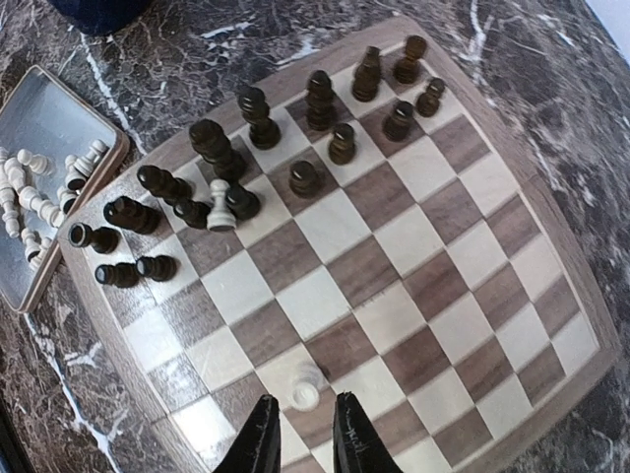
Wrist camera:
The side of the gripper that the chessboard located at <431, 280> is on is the right.
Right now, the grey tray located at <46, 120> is 0.31 meters from the gripper tips.
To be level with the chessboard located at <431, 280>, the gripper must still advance 0.08 meters.
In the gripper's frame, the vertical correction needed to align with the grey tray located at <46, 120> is 0.08 meters up.
